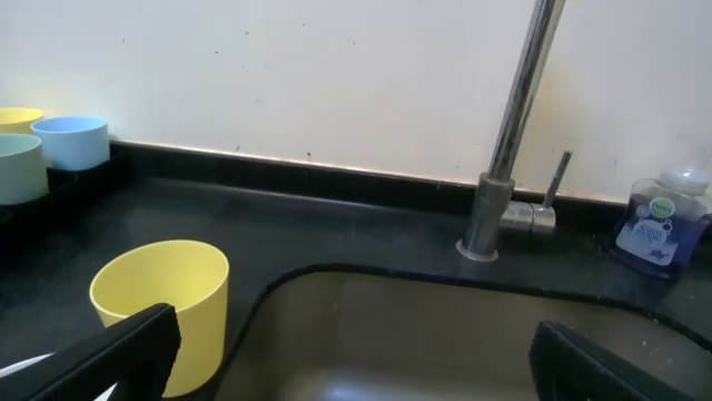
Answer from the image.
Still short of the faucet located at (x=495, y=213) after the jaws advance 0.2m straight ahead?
Yep
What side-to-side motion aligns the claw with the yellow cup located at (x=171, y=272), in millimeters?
For the yellow cup located at (x=171, y=272): 139mm left.
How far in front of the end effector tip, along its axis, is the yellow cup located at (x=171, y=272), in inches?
That'd be 6in.
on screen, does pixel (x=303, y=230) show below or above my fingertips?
In the picture, pixel (x=303, y=230) is above the fingertips.
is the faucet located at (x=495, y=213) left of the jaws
Nope
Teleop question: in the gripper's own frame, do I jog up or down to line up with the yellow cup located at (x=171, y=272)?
Shift down.
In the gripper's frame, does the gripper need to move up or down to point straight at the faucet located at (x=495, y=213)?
The gripper should go down.
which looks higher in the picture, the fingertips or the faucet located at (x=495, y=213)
The faucet located at (x=495, y=213) is higher in the picture.
